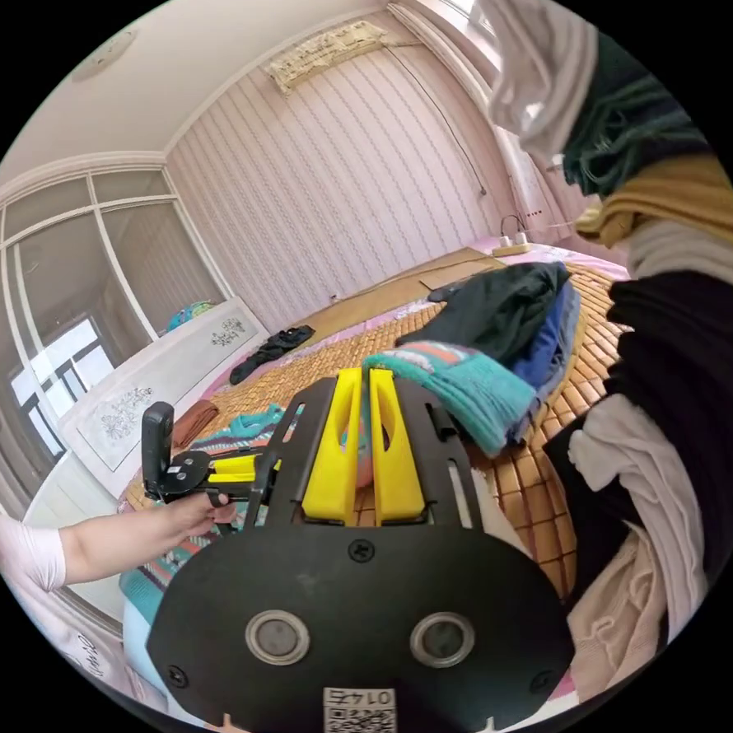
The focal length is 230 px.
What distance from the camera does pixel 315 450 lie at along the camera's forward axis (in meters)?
0.074

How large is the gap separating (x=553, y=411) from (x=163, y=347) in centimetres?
194.6

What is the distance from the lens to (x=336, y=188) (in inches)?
56.65

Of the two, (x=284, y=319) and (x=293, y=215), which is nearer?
(x=293, y=215)

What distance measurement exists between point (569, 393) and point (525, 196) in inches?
61.65

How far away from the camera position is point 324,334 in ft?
3.779

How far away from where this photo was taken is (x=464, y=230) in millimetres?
1495

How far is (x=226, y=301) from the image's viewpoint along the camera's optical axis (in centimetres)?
187.9

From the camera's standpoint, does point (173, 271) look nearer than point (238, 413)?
No

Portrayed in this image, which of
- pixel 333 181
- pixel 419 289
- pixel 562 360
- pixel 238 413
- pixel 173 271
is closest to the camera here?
pixel 562 360

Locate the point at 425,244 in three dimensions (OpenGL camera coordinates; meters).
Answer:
(0.452, 0.935, -1.603)

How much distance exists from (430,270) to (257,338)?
1.636 m

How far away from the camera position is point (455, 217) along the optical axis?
1453 mm

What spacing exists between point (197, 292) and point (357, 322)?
2.059 m

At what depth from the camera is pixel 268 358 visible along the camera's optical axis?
1243 millimetres

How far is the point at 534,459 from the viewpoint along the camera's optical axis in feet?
0.733

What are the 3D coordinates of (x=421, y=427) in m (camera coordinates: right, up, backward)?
(0.020, -0.022, -0.083)

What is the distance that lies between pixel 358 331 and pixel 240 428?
1.901ft

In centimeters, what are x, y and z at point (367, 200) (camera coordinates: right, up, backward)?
(1.3, 123.7, -147.7)

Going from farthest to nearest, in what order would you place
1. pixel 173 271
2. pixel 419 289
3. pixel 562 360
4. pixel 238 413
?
pixel 173 271
pixel 419 289
pixel 238 413
pixel 562 360

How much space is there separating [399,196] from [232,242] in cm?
150.5

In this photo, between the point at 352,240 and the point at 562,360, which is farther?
the point at 352,240

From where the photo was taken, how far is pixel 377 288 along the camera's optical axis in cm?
155.9
